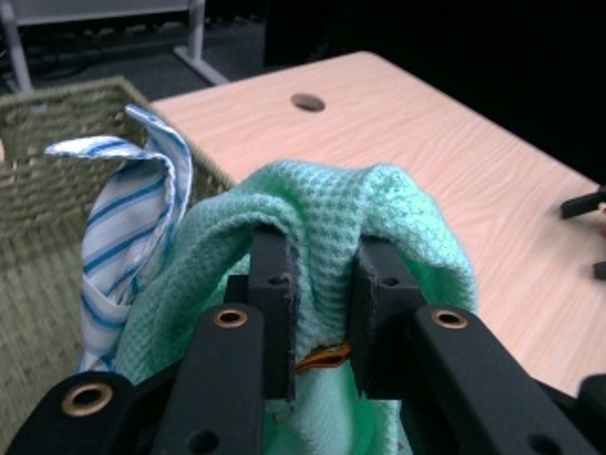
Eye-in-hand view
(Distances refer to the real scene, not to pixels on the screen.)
The point at (x=142, y=44) and the point at (x=470, y=319) are 230 cm apart.
In this photo, of the point at (x=601, y=313) and the point at (x=38, y=207), the more distant one is the point at (x=601, y=313).
The point at (x=40, y=241) sits 31 cm from the camera.
The direct distance between the point at (x=38, y=207) and the point at (x=601, y=313) works out to 52 cm.
